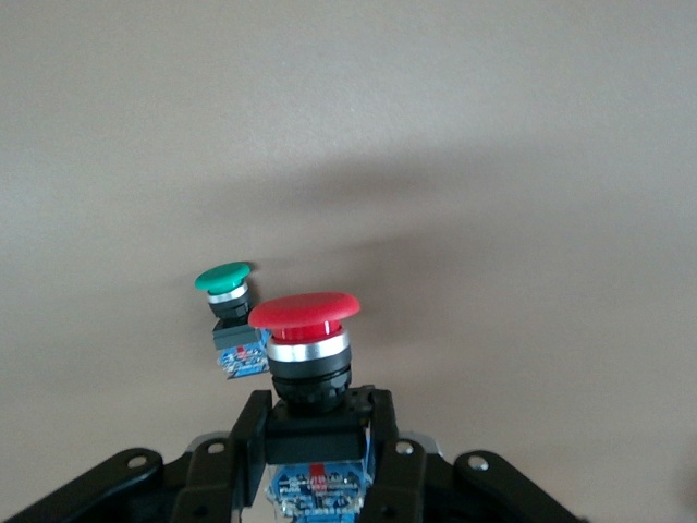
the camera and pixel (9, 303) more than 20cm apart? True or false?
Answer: True.
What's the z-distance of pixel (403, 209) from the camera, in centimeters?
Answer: Looks like 29.7cm.
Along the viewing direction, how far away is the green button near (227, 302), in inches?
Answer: The green button near (227, 302) sits about 11.4in away.
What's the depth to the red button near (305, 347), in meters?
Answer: Looks like 0.144m.
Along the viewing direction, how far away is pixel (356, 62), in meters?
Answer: Roughly 0.273m from the viewpoint.
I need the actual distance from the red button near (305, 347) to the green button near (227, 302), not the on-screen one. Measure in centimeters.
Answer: Looks like 16.2cm.
